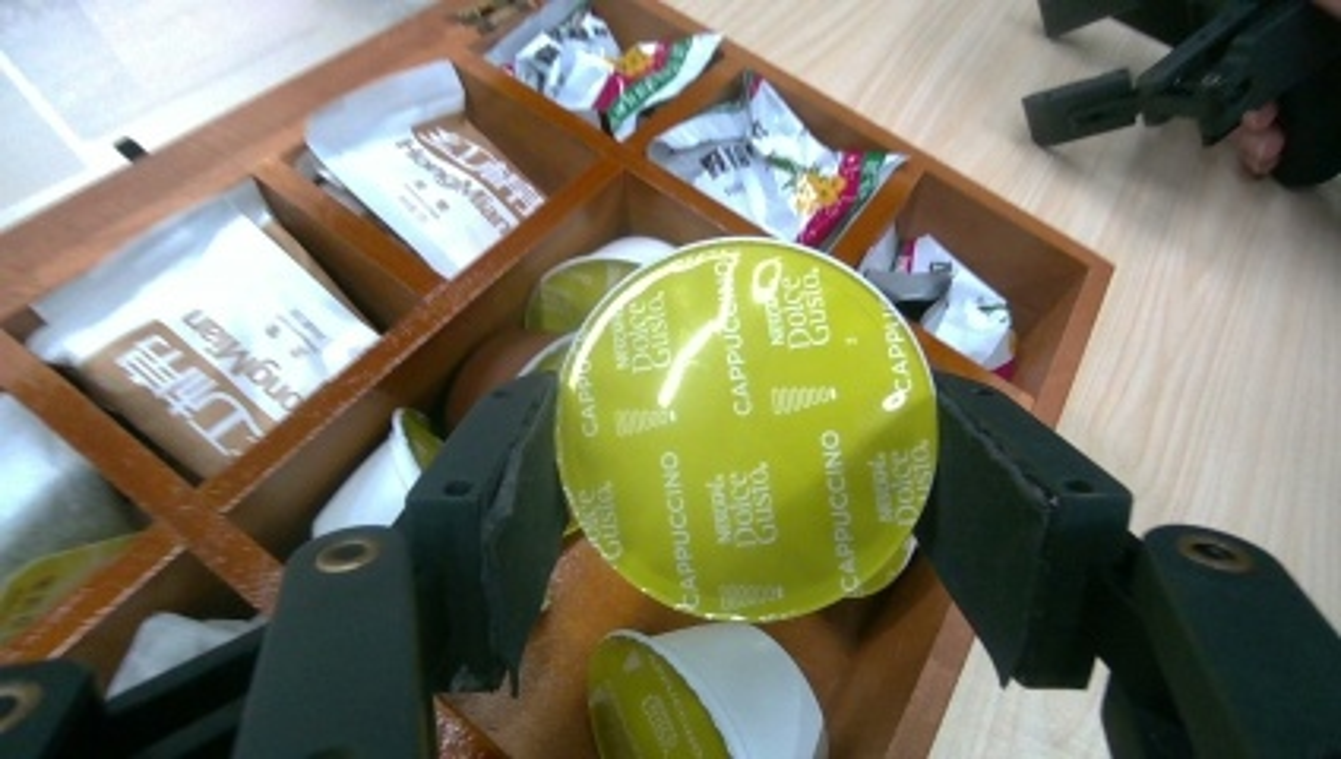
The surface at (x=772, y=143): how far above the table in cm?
4.0
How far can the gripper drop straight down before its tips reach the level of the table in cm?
7.7
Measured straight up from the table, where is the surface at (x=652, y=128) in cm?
4.8
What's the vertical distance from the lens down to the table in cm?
17.4
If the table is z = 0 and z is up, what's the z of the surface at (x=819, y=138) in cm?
4.1
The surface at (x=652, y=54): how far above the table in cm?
4.3
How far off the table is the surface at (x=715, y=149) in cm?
4.1
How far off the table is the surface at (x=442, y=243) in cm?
4.0
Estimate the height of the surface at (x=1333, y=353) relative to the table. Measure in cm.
0.0
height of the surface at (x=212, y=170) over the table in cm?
4.5
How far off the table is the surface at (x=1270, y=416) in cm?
0.0
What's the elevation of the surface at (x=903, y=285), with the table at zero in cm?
5.0
